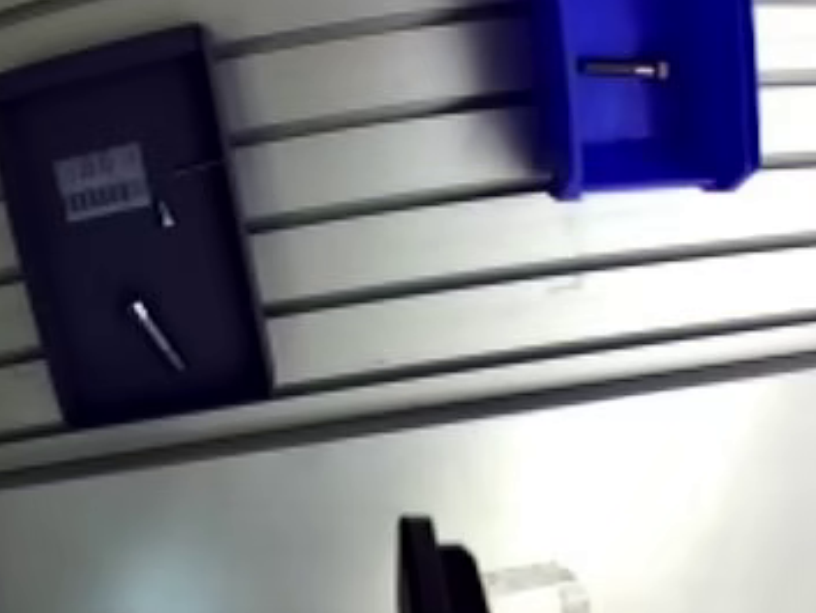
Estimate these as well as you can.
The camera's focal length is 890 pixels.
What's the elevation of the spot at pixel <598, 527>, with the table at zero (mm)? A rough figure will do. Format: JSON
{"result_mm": 0}

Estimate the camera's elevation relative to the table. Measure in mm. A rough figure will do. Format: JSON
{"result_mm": 491}

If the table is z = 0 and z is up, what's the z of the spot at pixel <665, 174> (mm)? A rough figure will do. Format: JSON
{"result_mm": 31}

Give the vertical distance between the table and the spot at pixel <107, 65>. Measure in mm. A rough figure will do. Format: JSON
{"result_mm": 28}

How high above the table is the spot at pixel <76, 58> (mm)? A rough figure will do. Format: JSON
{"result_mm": 29}

